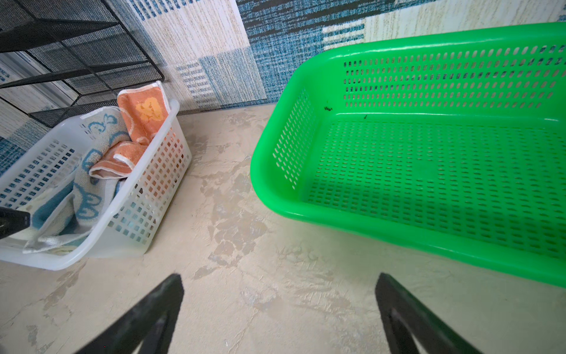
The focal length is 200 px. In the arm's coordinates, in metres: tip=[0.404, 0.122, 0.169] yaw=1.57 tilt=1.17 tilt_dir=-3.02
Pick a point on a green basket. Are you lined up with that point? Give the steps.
Green basket: at (411, 148)
Going straight down, the gripper lands at: (318, 320)
Error right in the picture ≈ 0.155 m
Error up in the picture ≈ 0.181 m
Picture right, in the arm's axes = (cos(yaw), sin(yaw)) = (cos(1.57), sin(1.57)) = (0.001, 1.000)
Picture up, in the arm's axes = (-sin(yaw), cos(yaw)) = (-1.000, 0.001)
Move = error right × picture right + error up × picture up = 0.155 × (0.001, 1.000) + 0.181 × (-1.000, 0.001) = (-0.181, 0.155) m
Goal = tip + move = (0.404, 0.122) + (-0.181, 0.155) = (0.223, 0.277) m
Length of the move = √((-0.181)² + 0.155²) = 0.238 m
Lined up (within 0.02 m)? 0.238 ≥ 0.02, so no
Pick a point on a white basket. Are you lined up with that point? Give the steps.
White basket: at (121, 236)
Going straight down, the gripper lands at: (318, 320)
Error right in the picture ≈ -0.235 m
Error up in the picture ≈ 0.085 m
Picture right, in the arm's axes = (cos(yaw), sin(yaw)) = (cos(1.57), sin(1.57)) = (0.001, 1.000)
Picture up, in the arm's axes = (-sin(yaw), cos(yaw)) = (-1.000, 0.001)
Move = error right × picture right + error up × picture up = -0.235 × (0.001, 1.000) + 0.085 × (-1.000, 0.001) = (-0.085, -0.235) m
Goal = tip + move = (0.404, 0.122) + (-0.085, -0.235) = (0.319, -0.113) m
Length of the move = √((-0.085)² + (-0.235)²) = 0.250 m
Lined up (within 0.02 m)? 0.250 ≥ 0.02, so no
